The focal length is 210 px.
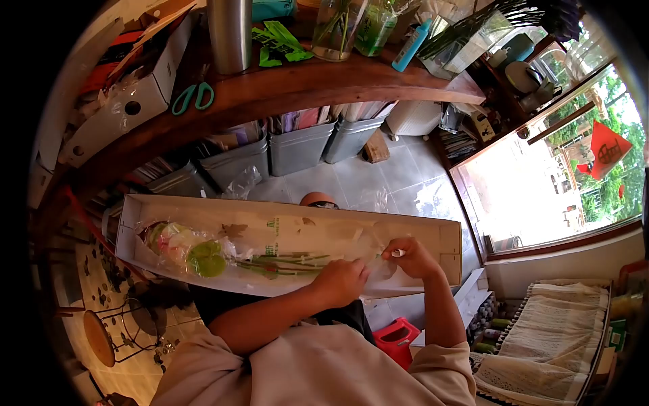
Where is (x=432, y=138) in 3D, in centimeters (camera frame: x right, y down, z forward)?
(70.8, -60.0, 147.3)

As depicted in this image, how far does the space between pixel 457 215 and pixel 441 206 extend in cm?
14.6

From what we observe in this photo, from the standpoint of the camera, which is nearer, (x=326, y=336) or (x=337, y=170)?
(x=326, y=336)

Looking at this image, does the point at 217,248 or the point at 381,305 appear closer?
the point at 217,248

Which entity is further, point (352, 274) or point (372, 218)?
point (372, 218)

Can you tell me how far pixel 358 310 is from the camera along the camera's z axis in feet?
1.768

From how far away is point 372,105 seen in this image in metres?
0.785

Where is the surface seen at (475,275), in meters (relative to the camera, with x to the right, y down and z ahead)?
(0.937, 0.439, 1.216)

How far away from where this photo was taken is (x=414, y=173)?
1.378 metres

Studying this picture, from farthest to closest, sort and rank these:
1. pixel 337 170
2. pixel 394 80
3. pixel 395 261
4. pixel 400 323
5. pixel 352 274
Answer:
pixel 337 170
pixel 400 323
pixel 394 80
pixel 395 261
pixel 352 274

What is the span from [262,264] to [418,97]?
2.234 feet

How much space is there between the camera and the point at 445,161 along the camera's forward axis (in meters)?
1.488

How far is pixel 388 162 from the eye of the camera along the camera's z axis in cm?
134.7

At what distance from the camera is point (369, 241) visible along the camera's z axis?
551mm

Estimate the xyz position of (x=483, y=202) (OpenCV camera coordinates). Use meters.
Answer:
(1.311, -0.105, 1.618)

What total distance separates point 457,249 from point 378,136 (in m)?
0.974

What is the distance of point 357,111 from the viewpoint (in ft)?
2.517

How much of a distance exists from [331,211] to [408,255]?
0.228m

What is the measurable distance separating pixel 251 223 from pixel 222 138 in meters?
0.361

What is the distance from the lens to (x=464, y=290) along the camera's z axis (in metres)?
1.111

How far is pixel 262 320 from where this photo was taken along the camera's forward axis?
316 millimetres

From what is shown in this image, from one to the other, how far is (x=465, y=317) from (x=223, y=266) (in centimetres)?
136.6

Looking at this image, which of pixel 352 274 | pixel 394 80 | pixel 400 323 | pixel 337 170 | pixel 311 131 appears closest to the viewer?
pixel 352 274
